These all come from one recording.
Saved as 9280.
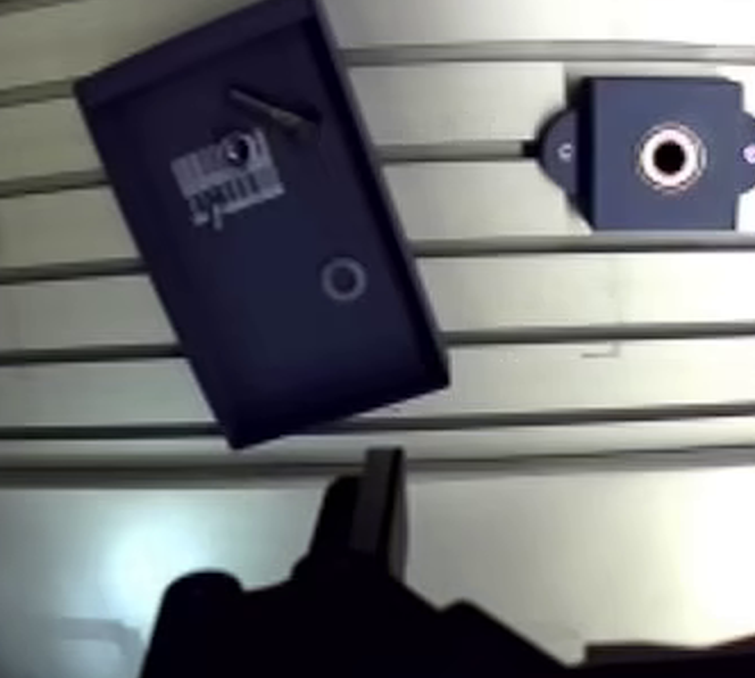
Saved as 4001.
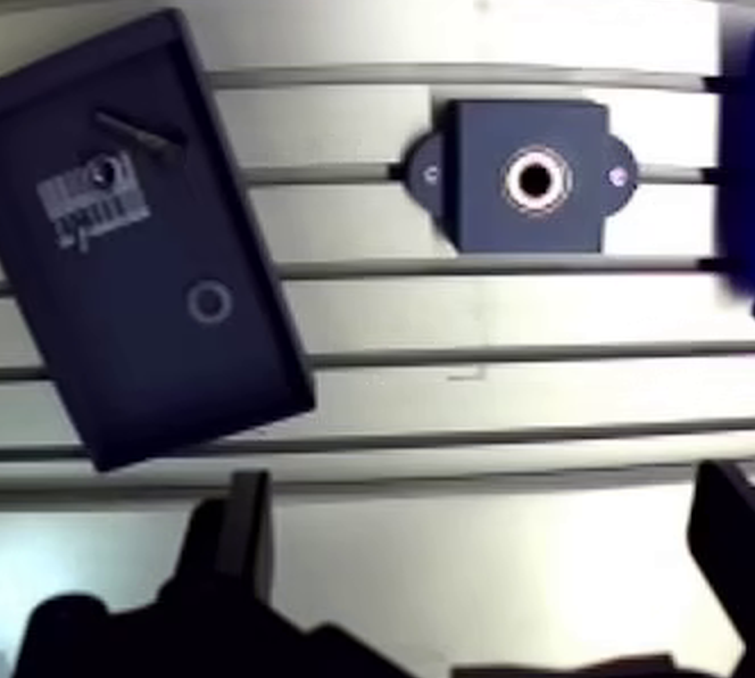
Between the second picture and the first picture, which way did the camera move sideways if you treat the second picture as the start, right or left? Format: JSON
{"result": "left"}

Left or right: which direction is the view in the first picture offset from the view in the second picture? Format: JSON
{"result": "left"}

